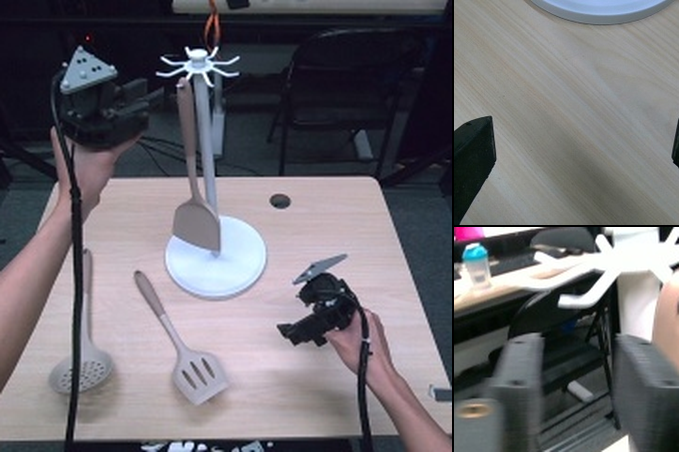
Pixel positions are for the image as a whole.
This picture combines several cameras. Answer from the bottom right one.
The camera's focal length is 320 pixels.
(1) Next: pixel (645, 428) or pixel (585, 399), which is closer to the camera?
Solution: pixel (645, 428)
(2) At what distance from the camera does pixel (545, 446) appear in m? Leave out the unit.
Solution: 1.47
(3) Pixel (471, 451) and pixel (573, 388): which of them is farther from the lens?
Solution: pixel (573, 388)
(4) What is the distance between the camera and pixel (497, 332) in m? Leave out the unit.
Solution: 1.77
